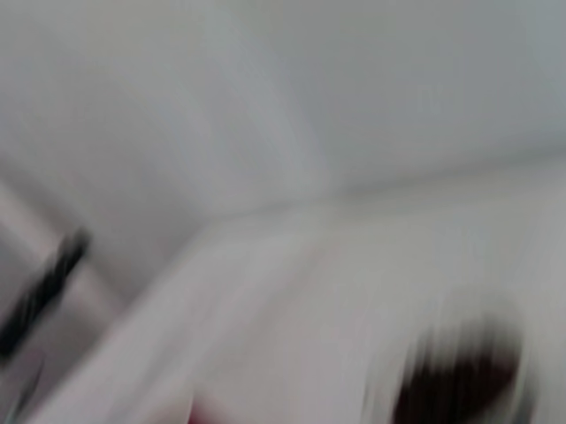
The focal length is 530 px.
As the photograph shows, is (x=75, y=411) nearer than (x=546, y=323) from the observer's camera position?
No

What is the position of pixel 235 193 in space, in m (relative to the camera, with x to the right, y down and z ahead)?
(-0.081, -0.030, 0.812)

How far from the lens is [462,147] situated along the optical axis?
510 millimetres

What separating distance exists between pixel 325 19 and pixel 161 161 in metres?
0.462

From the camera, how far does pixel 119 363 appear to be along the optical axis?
29.77 inches

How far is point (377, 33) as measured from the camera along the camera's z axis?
0.483 meters

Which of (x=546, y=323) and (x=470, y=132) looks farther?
(x=470, y=132)

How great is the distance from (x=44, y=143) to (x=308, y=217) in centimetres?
69.2

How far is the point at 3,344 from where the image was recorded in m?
0.549

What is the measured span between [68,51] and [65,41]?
1.7cm

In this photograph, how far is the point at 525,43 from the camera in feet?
1.353

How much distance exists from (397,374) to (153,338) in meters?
0.524

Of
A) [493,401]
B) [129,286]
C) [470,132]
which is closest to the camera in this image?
[493,401]

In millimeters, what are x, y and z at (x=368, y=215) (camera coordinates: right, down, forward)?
(94, 2, 630)

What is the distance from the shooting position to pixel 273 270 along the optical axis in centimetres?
67.3

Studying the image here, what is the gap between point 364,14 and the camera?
18.79 inches

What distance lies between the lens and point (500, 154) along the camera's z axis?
1.603 feet

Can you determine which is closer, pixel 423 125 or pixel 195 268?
pixel 423 125

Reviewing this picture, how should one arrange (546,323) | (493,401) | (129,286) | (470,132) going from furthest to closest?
(129,286), (470,132), (546,323), (493,401)

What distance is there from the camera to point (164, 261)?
3.854ft

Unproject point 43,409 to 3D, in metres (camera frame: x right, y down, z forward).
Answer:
(-0.362, 0.291, 0.799)

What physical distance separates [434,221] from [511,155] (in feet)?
0.304

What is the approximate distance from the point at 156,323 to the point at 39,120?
0.542m
